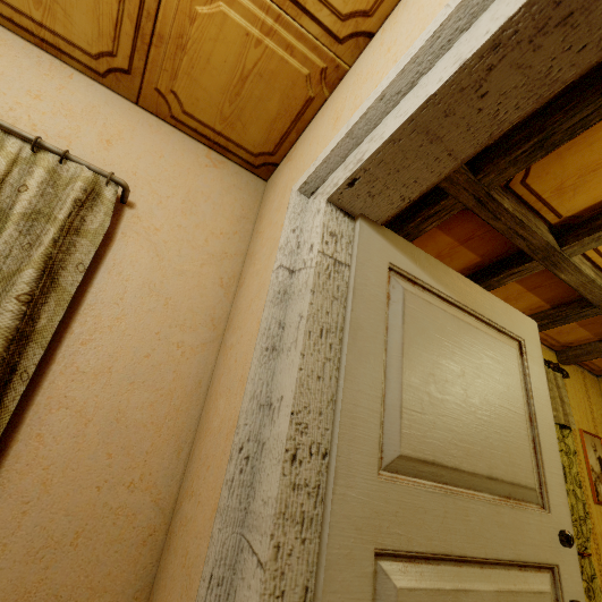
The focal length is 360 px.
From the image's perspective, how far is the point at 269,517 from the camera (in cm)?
79

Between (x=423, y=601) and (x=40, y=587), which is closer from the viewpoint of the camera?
(x=423, y=601)

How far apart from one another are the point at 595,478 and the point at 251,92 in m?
4.16

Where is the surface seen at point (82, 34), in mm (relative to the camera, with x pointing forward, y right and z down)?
(1737, -975, -1195)

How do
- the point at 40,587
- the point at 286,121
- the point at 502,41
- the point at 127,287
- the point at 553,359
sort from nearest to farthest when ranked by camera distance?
the point at 502,41 < the point at 40,587 < the point at 127,287 < the point at 286,121 < the point at 553,359

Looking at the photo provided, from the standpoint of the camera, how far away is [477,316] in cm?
145

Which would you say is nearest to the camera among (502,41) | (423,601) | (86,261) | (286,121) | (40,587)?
(502,41)

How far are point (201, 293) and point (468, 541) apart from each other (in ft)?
4.74

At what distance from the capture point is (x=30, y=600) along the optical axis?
3.74ft

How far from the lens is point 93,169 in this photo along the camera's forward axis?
5.26ft

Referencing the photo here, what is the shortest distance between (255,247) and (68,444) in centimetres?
113

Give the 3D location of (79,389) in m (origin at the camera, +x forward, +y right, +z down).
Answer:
(1.40, -0.82, 0.33)

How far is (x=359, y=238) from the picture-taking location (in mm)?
1214

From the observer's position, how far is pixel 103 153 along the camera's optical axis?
180 centimetres

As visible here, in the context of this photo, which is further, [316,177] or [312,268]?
[316,177]

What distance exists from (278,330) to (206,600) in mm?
669

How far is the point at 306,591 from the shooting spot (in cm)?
76

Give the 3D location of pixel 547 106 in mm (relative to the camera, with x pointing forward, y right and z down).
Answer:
(1606, 1126, -887)

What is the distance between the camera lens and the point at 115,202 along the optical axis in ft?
5.71

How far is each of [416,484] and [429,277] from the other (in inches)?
28.6

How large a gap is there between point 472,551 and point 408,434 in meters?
0.37

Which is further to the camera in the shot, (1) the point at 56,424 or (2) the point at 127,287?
(2) the point at 127,287

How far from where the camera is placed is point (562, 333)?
326 cm
